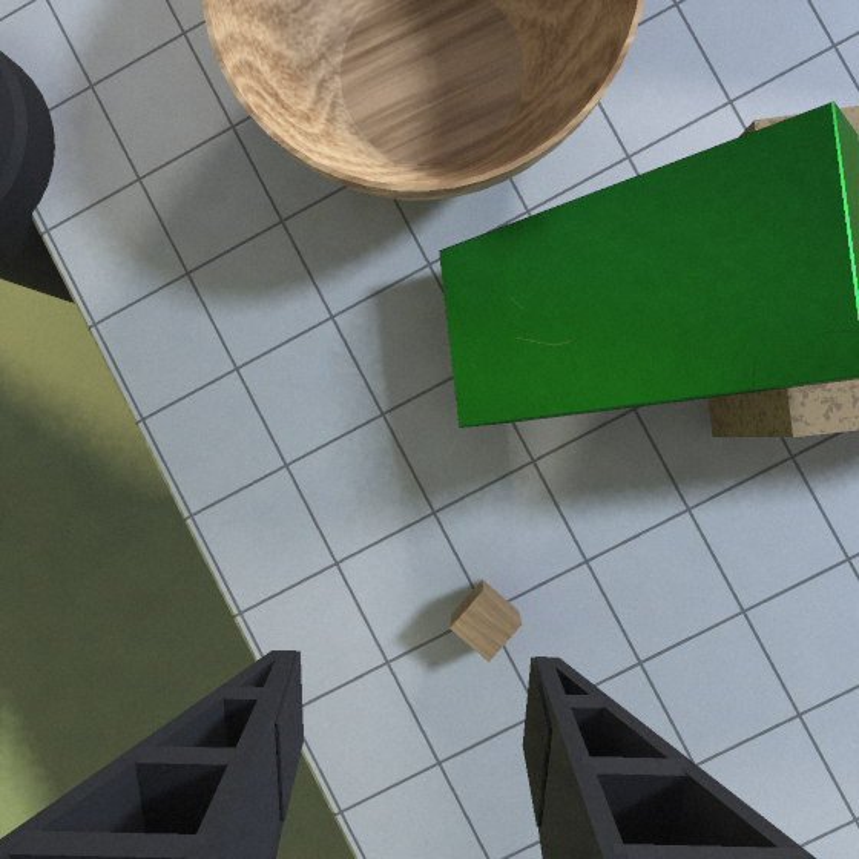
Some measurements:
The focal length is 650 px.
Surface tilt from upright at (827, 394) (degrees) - 90 degrees
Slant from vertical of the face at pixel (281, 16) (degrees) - 33 degrees
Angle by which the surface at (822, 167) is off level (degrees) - 39 degrees
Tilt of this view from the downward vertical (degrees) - 4 degrees
